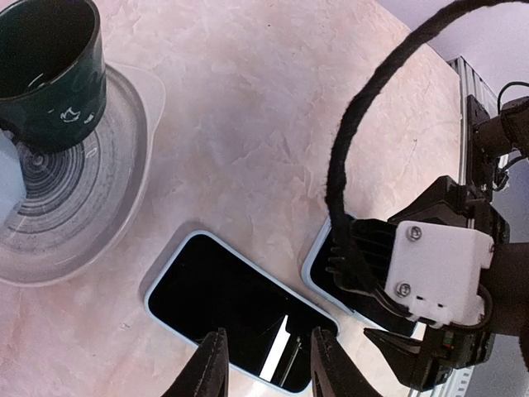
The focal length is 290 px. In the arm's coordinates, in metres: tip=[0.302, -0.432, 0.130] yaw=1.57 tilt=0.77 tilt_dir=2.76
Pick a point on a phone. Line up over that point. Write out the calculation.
Phone: pixel (231, 302)
Going straight down, the gripper lands at: (214, 307)
Offset right in the picture ~ 0.013 m
Offset up in the picture ~ 0.004 m
Picture right, in the arm's axes = (cos(yaw), sin(yaw)) = (cos(1.57), sin(1.57)) = (0.001, 1.000)
Picture up, in the arm's axes = (-sin(yaw), cos(yaw)) = (-1.000, 0.001)
Move = offset right * picture right + offset up * picture up = 0.013 * (0.001, 1.000) + 0.004 * (-1.000, 0.001) = (-0.004, 0.013) m
Target = tip + move = (0.302, -0.432) + (-0.004, 0.013) = (0.298, -0.419) m
Distance to move = sqrt((-0.004)**2 + 0.013**2) = 0.014 m
Already lined up (within 0.02 m)? 0.014 < 0.02, so yes
